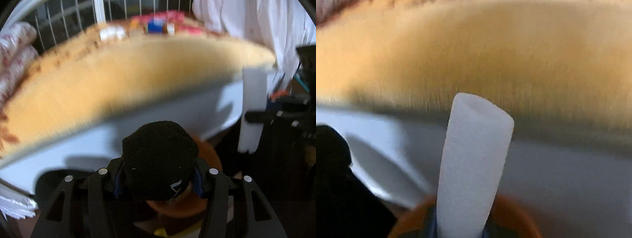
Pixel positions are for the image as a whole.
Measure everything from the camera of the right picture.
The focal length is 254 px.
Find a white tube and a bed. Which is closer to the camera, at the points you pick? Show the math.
White tube: pixel (471, 190), depth ≈ 9.5 cm
Bed: pixel (498, 49), depth ≈ 18.3 cm
Depths: 9.5 < 18.3
Answer: white tube
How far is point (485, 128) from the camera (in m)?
0.087
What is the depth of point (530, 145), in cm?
24.3
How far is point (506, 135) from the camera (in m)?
0.090
